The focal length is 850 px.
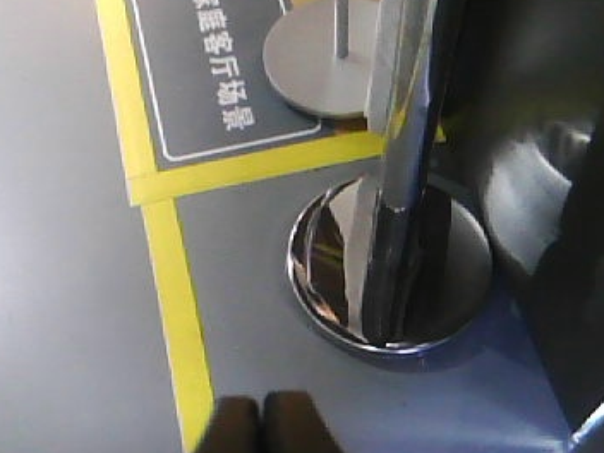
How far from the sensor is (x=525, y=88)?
3.495 ft

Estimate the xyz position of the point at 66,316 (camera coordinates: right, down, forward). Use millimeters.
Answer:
(-334, 130, 1191)

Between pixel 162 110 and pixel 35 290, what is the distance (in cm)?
38.7

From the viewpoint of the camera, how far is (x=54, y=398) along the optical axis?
43.87 inches

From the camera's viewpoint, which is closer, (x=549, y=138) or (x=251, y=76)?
(x=549, y=138)

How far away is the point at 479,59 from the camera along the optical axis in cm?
121.5

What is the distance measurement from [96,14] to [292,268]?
2.009ft

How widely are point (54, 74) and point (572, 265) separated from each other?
87.6cm

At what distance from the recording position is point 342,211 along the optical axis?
136.9cm

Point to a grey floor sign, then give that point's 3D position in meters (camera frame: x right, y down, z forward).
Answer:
(220, 60), at (-0.141, -0.291, 1.491)

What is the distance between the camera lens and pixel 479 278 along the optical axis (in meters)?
1.319

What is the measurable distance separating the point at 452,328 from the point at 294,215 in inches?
12.34

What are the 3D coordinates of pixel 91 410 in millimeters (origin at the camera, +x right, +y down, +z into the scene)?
(-277, 246, 1108)

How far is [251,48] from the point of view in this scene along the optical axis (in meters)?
1.525

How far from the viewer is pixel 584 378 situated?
111.7cm

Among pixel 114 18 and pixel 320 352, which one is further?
pixel 114 18

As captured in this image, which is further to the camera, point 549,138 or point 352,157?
point 352,157

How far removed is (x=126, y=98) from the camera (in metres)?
1.479
